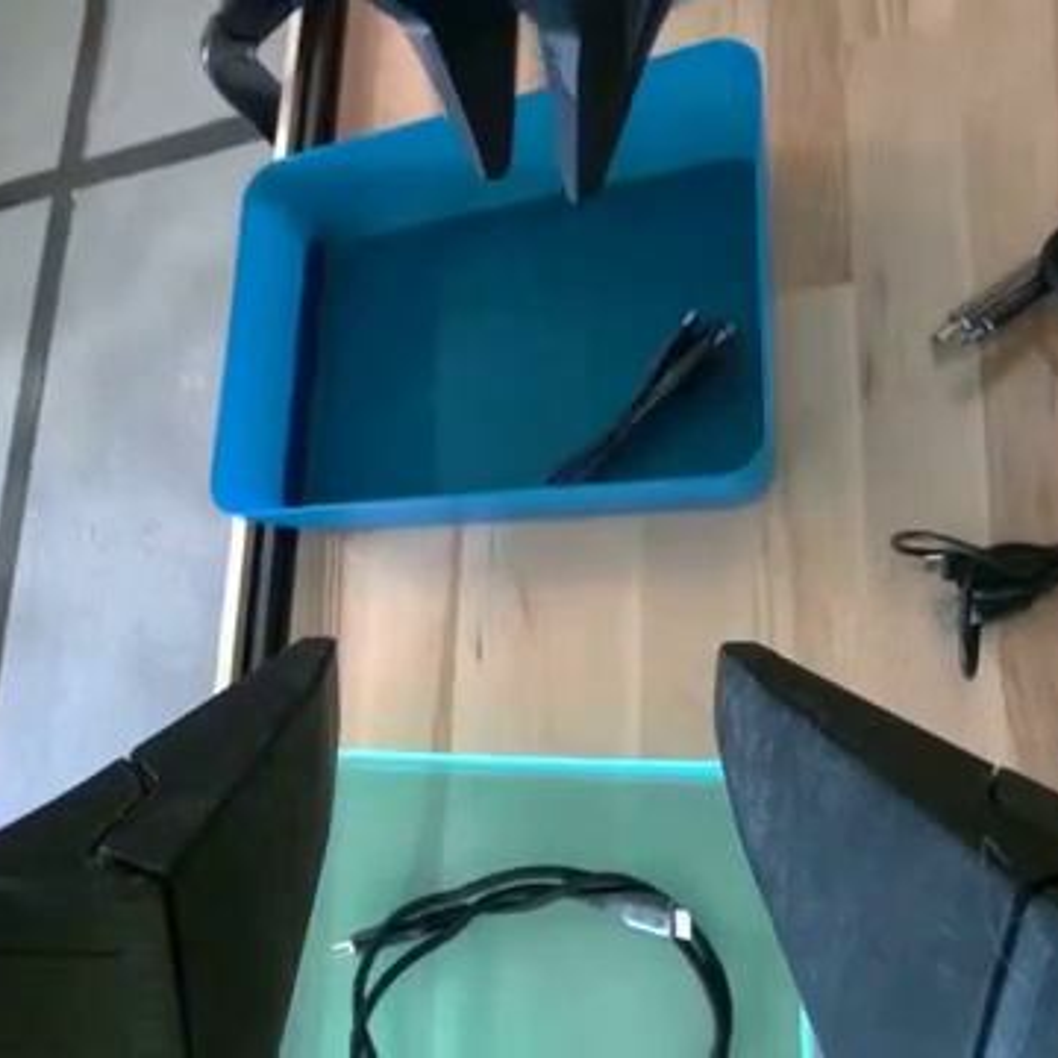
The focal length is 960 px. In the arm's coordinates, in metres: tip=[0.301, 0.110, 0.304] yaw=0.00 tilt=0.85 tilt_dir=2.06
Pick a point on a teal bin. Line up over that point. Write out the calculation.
Teal bin: at (551, 985)
Spot straight below the gripper: (854, 846)
Gap right in the picture ≈ -0.124 m
Gap up in the picture ≈ -0.051 m
Picture right, in the arm's axes = (cos(yaw), sin(yaw)) = (cos(0.00), sin(0.00)) = (1.000, 0.000)
Picture up, in the arm's axes = (-sin(yaw), cos(yaw)) = (0.000, 1.000)
Move = gap right · picture right + gap up · picture up = -0.124 · (1.000, 0.000) + (-0.051) · (0.000, 1.000) = (-0.124, -0.051) m
Target = tip + move = (0.301, 0.110) + (-0.124, -0.051) = (0.177, 0.059) m
Length of the move = √((-0.124)² + (-0.051)²) = 0.134 m
Lined up already (within 0.02 m)? 0.134 ≥ 0.02, so no
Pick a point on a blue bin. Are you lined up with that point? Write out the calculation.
Blue bin: at (459, 310)
Spot straight below the gripper: (854, 846)
Gap right in the picture ≈ -0.149 m
Gap up in the picture ≈ 0.267 m
Picture right, in the arm's axes = (cos(yaw), sin(yaw)) = (cos(0.00), sin(0.00)) = (1.000, 0.000)
Picture up, in the arm's axes = (-sin(yaw), cos(yaw)) = (0.000, 1.000)
Move = gap right · picture right + gap up · picture up = -0.149 · (1.000, 0.000) + 0.267 · (0.000, 1.000) = (-0.149, 0.267) m
Target = tip + move = (0.301, 0.110) + (-0.149, 0.267) = (0.152, 0.377) m
Length of the move = √((-0.149)² + 0.267²) = 0.306 m
Lined up (within 0.02 m)? 0.306 ≥ 0.02, so no
